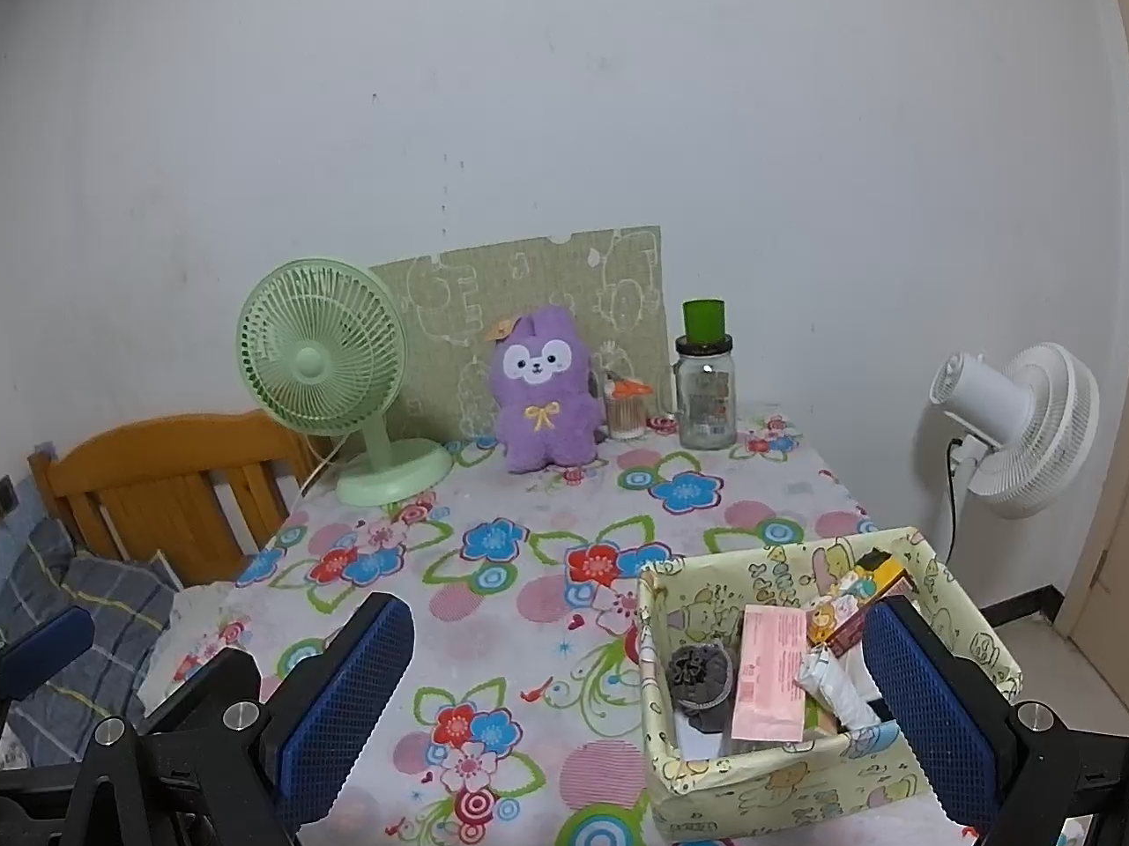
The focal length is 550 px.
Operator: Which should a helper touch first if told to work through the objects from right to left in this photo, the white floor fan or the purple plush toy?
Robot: the white floor fan
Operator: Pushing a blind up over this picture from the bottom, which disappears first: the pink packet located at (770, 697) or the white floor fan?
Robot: the pink packet
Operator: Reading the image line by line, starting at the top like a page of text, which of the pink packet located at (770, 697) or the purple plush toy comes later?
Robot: the pink packet
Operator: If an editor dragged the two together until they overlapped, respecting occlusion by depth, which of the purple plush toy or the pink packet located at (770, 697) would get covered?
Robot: the purple plush toy
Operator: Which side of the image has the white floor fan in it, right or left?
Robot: right
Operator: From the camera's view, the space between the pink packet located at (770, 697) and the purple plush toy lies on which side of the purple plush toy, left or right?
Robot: right
